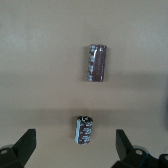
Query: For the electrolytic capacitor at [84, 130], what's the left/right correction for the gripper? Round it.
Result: right by 0.01 metres
